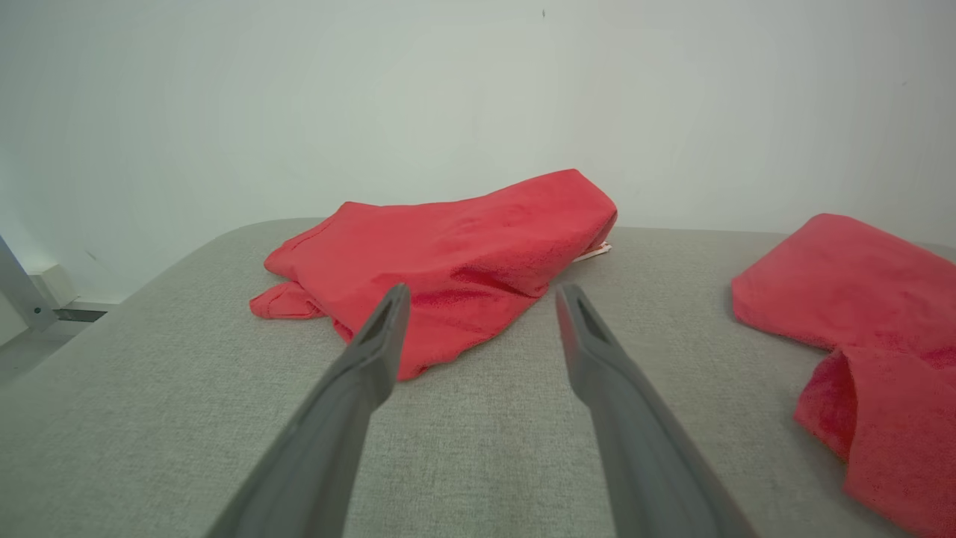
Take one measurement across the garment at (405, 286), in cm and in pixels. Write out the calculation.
True size ≈ 25.9 cm
Edge pixels: (252, 309), (570, 262)
Size in the image = √((570 - 252)² + (309 - 262)²) = 321 px
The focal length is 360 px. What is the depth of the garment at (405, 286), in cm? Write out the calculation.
Distance from the camera = focal length × true size / size in the image = 360 × 25.9 / 321 = 29.0 cm
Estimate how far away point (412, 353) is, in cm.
23.2
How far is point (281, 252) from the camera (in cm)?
35.7
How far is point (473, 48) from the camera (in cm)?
52.4
